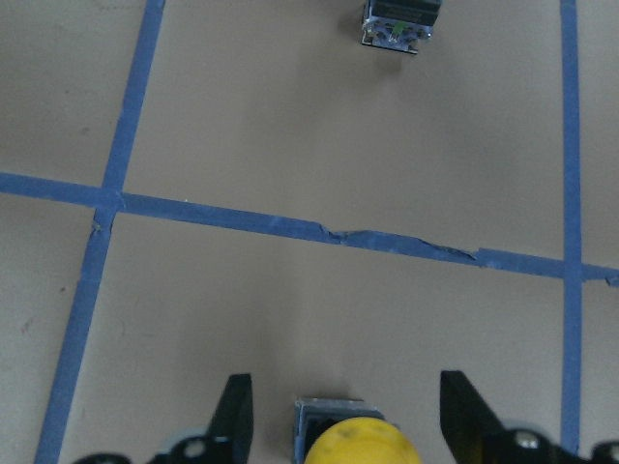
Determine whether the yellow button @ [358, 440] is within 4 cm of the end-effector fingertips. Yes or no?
yes
